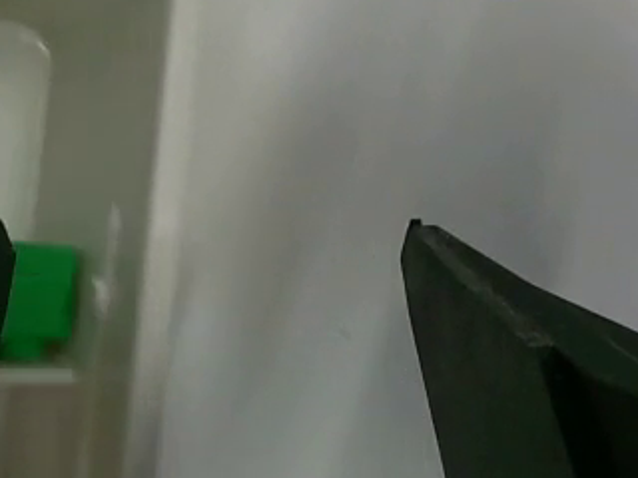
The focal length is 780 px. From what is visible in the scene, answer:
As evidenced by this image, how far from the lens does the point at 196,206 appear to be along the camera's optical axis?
0.22 metres

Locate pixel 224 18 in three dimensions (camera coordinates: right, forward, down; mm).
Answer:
(-28, 224, -65)

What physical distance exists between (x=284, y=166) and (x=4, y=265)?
10.9 centimetres

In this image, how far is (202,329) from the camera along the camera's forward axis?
0.22m

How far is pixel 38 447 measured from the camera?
0.18 meters

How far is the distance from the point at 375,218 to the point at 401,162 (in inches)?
0.89

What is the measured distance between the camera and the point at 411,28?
27.3 cm

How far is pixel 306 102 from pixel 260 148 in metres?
0.02

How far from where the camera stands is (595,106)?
345 mm

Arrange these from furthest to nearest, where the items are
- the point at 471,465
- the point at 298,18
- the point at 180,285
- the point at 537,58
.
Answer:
the point at 537,58 → the point at 298,18 → the point at 180,285 → the point at 471,465

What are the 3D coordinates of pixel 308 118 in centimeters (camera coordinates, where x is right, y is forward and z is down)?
(-0.4, 24.5, -3.8)

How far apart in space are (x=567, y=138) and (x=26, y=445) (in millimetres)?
244

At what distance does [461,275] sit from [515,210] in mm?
201

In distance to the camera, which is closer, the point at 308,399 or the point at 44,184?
the point at 44,184

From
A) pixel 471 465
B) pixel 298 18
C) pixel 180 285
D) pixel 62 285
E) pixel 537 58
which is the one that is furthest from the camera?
pixel 537 58

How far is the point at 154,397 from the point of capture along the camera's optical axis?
160 millimetres

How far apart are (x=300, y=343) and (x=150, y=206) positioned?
10.6 cm

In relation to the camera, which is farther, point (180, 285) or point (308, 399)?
point (308, 399)

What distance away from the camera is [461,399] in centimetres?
11.9

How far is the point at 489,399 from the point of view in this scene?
10.6cm

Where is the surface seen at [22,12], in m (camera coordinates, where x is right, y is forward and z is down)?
(-0.068, 0.169, -0.051)

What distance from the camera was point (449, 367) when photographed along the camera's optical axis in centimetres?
12.5

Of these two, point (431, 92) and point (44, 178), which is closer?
point (44, 178)
